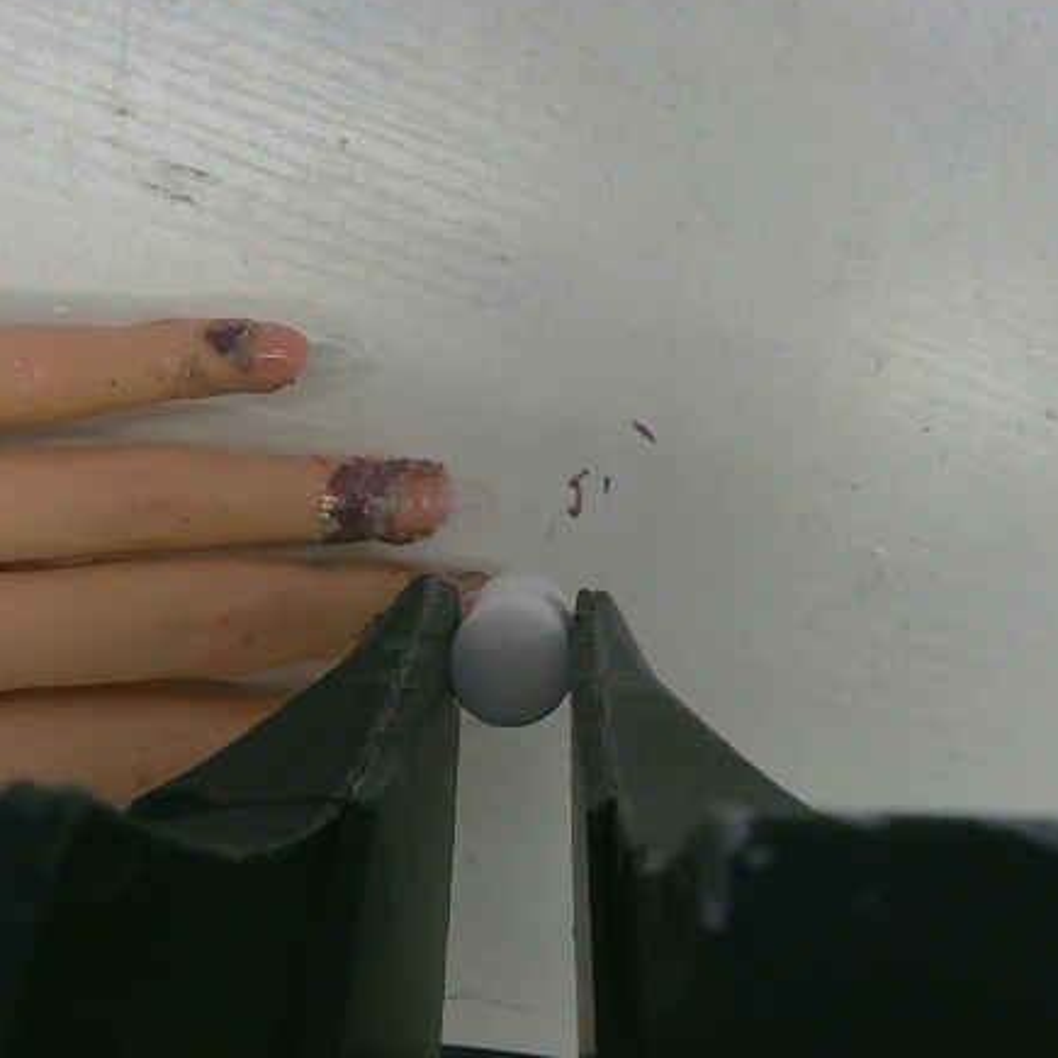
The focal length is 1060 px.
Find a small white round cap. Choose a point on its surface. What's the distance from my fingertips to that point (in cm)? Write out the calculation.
Where the fingertips would meet: at (517, 607), depth ≈ 14.9 cm
Small white round cap: at (519, 618), depth ≈ 12.9 cm
Ahead = object depth − fingertip depth = 12.9 − 14.9 = -2.0 cm
Right of the fingertips ≈ 0.1 cm
Down from the fingertips ≈ -0.1 cm
Straight-line distance = √(ahead² + right² + down²) = √((-2.0)² + 0.1² + (-0.1)²) = 2.0 cm
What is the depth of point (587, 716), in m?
0.097
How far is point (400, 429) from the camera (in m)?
0.177
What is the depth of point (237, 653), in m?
0.156
